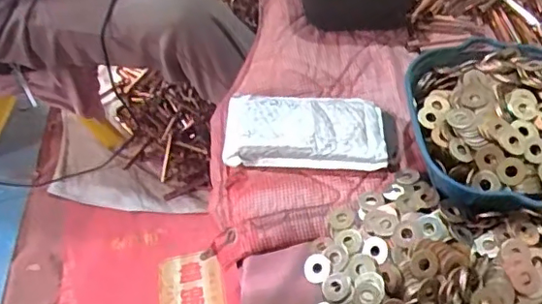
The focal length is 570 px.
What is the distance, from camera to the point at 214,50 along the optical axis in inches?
31.78

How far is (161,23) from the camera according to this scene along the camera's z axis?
775 mm

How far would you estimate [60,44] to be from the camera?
889 mm

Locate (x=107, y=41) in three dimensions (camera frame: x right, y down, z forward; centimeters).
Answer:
(-24.1, -16.4, 84.9)

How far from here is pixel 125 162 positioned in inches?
45.46

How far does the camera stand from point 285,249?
20.95 inches

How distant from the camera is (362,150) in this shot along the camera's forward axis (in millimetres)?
568

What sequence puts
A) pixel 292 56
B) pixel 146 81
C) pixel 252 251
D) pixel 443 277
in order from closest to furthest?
pixel 443 277
pixel 252 251
pixel 292 56
pixel 146 81

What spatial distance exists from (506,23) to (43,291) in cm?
85.5

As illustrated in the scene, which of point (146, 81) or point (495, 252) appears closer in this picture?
point (495, 252)

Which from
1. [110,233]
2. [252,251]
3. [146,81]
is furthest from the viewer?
[146,81]

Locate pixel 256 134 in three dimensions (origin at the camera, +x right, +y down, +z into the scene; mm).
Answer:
(-14, -18, 568)

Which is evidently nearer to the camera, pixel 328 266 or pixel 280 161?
pixel 328 266

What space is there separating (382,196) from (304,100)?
14.2 cm

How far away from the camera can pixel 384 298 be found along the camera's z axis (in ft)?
1.583

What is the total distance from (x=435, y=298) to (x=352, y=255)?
0.082m

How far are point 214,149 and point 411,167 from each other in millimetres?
209

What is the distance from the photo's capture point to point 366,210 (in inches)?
21.19

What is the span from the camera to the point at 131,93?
123.8 centimetres

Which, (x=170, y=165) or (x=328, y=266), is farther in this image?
(x=170, y=165)

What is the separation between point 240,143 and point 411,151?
179 millimetres

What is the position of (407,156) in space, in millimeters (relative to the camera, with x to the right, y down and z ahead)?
(142, 5, 583)

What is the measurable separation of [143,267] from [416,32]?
63.1cm
